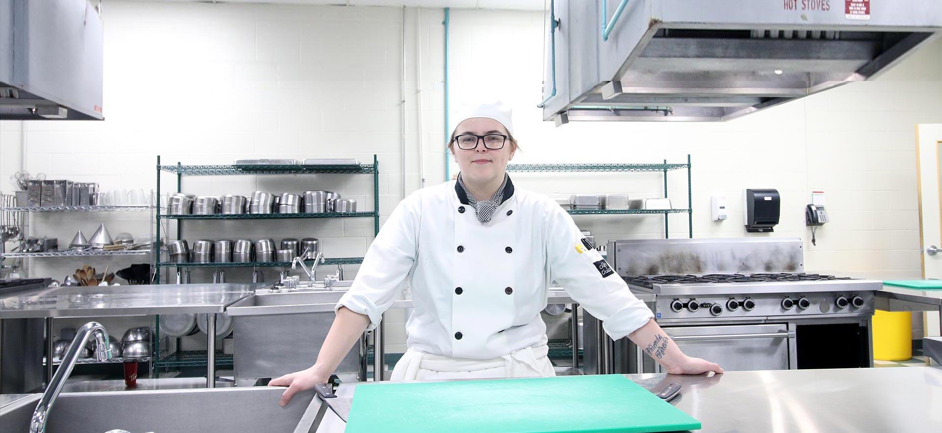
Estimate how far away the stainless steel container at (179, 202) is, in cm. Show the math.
Opposite edges: (167, 204), (193, 204)
True span ~ 20.0 cm
Span in pixels = 193 - 167 = 26 px
Focal length ~ 580 px
Depth = focal length * true span / span in pixels = 580 * 20.0 / 26 = 446.2 cm
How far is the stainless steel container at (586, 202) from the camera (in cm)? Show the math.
Opposite edges: (571, 201), (601, 201)
True span ~ 24.1 cm
Span in pixels = 601 - 571 = 30 px
Depth = focal length * true span / span in pixels = 580 * 24.1 / 30 = 465.9 cm
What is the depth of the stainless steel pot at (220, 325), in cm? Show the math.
Opposite edges: (196, 325), (232, 325)
True span ~ 27.5 cm
Span in pixels = 232 - 196 = 36 px
Depth = focal length * true span / span in pixels = 580 * 27.5 / 36 = 443.1 cm
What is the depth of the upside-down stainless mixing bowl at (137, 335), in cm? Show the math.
Opposite edges: (122, 335), (151, 333)
True span ~ 22.0 cm
Span in pixels = sqrt((151 - 122)**2 + (335 - 333)**2) = 29 px
Depth = focal length * true span / span in pixels = 580 * 22.0 / 29 = 440.0 cm
